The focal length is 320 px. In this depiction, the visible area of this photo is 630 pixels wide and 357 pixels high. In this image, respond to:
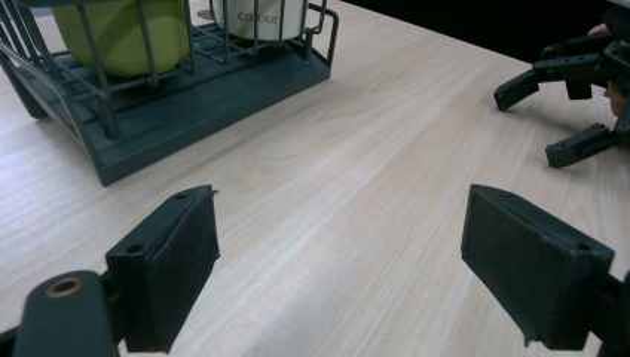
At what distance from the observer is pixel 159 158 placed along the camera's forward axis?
0.680 feet

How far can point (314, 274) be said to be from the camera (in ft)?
0.535

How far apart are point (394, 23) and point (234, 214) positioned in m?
0.475

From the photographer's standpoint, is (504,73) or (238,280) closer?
(238,280)

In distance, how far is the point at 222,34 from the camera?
0.264m

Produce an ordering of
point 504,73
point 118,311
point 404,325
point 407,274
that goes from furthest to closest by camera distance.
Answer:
point 504,73, point 407,274, point 404,325, point 118,311

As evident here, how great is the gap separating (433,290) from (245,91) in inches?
7.67

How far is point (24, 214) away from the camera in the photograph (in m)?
0.165

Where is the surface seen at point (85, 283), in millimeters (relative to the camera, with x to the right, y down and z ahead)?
(-43, 20, 60)

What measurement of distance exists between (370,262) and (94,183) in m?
0.164

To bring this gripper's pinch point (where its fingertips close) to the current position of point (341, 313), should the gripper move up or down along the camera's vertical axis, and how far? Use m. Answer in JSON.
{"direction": "down", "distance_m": 0.055}

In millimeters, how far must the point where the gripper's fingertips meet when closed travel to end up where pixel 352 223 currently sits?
81

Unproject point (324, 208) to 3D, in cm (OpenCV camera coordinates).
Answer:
(0.6, 1.8, 19.7)

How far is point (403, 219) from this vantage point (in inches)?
7.87

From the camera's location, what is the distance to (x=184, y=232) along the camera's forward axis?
0.078m

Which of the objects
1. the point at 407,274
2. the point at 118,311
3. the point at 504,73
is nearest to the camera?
the point at 118,311

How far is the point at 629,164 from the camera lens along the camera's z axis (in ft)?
0.942

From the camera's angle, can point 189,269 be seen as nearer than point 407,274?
Yes

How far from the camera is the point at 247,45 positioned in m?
0.269

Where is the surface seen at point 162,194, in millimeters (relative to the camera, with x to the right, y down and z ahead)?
(-89, 9, 188)

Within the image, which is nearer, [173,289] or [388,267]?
[173,289]

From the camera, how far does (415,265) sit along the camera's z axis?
0.175 meters

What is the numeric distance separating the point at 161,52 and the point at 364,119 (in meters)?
0.166

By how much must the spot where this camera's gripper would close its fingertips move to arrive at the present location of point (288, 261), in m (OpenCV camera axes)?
(-0.023, 0.035, 0.053)

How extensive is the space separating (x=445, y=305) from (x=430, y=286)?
11 millimetres

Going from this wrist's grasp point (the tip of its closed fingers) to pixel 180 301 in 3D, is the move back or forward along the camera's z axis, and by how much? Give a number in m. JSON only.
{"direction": "back", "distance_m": 0.037}

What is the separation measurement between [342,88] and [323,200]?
0.520 ft
